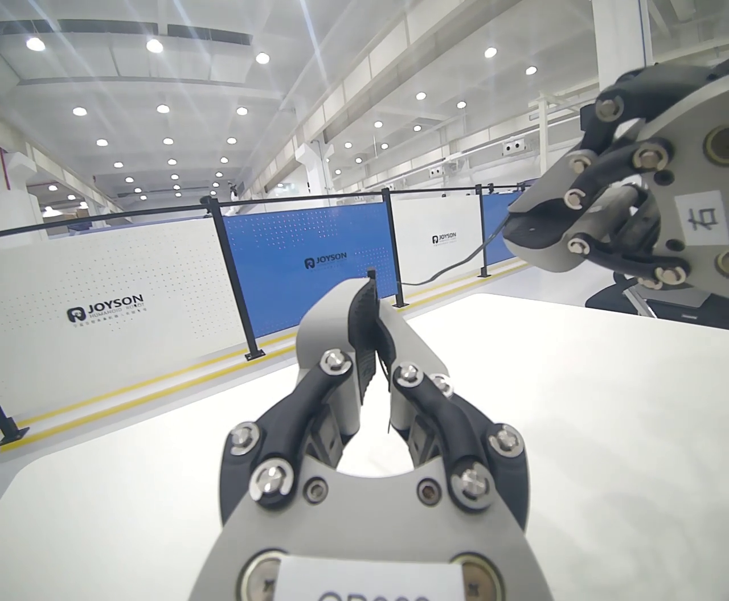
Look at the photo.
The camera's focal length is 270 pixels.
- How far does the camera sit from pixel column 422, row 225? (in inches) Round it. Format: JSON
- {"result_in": 107}
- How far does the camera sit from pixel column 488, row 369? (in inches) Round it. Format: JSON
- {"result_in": 17}
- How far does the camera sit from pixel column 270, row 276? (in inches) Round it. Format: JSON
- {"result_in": 78}
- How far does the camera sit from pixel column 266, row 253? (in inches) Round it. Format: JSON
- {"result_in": 77}
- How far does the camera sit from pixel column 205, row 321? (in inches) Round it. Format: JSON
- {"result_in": 66}
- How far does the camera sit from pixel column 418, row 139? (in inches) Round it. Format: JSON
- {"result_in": 290}
